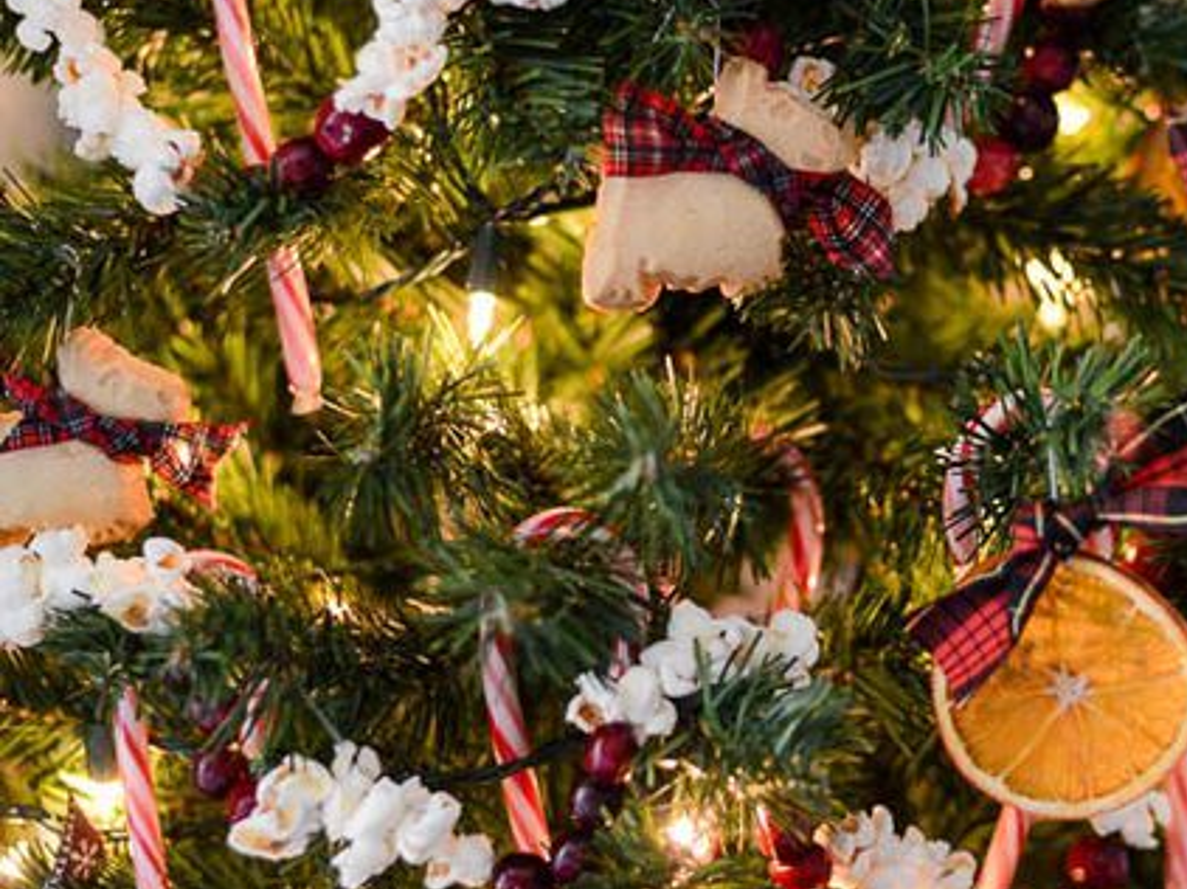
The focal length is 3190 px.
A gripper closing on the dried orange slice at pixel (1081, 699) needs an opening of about 6.6 cm.
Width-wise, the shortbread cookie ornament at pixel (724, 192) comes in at 6.7 cm.
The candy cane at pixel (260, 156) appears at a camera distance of 83.6 cm.
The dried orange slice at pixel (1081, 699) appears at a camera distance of 81.0 cm.
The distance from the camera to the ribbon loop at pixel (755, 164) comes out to 78.5 cm.
